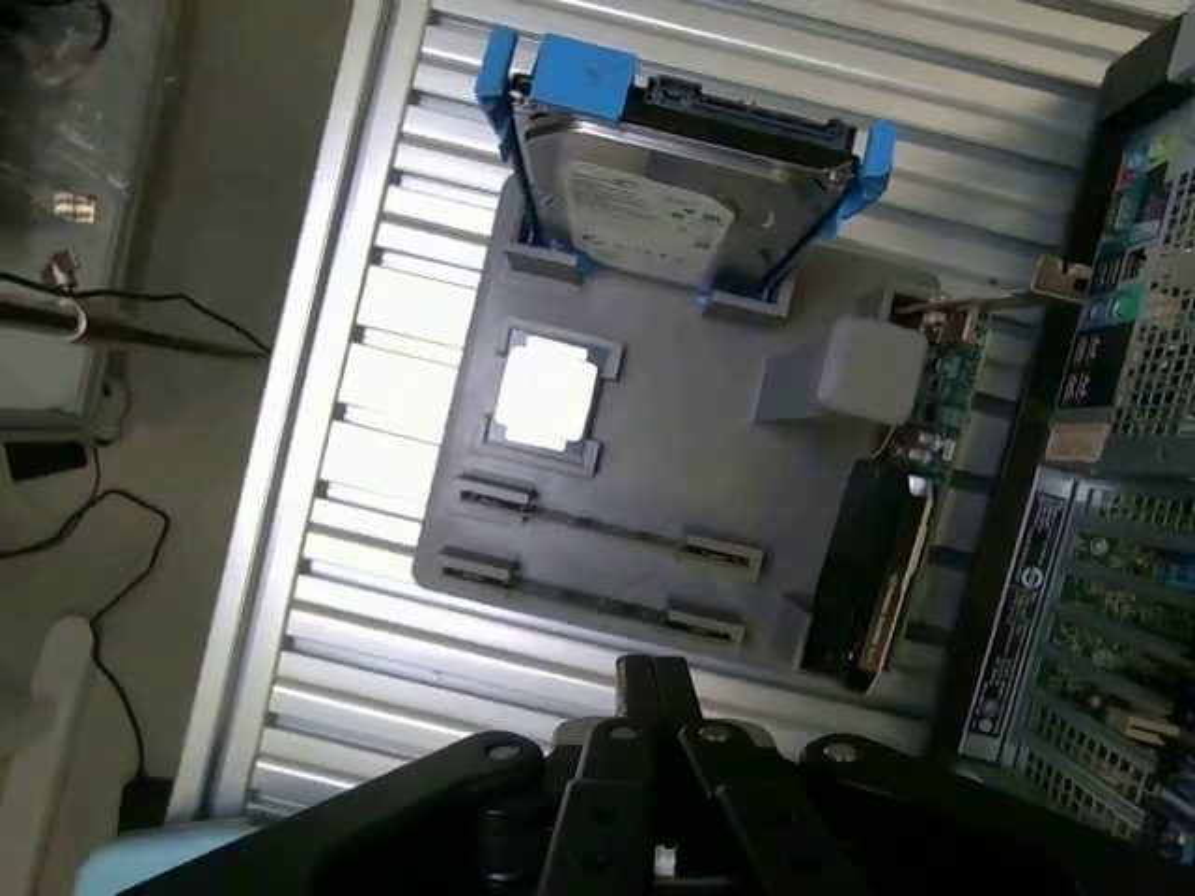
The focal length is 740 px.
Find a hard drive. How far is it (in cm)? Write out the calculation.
Location: (682, 198)
Edge pixels: (521, 142), (822, 218)
Apparent size = sqrt((822 - 521)^2 + (218 - 142)^2) = 310 px
Actual size ≈ 9.7 cm
Depth = focal length * actual size / apparent size = 740 * 9.7 / 310 = 23.2 cm
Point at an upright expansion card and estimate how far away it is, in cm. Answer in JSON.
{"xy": [899, 542], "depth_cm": 28.3}
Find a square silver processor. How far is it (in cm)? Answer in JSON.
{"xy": [546, 394], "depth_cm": 34.2}
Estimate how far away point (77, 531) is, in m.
1.25
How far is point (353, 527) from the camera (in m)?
0.37
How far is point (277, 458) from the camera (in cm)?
36.5
